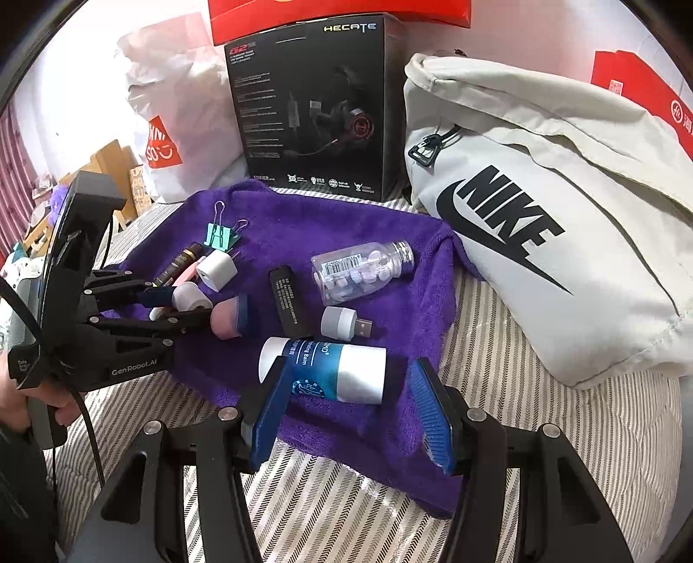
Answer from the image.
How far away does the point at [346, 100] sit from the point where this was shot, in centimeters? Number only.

23.0

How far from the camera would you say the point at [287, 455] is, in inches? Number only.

5.7

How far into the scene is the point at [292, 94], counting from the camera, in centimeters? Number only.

23.9

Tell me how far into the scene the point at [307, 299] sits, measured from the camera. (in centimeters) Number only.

21.8

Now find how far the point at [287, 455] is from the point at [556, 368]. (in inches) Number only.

8.1

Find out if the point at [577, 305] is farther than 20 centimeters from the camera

No.

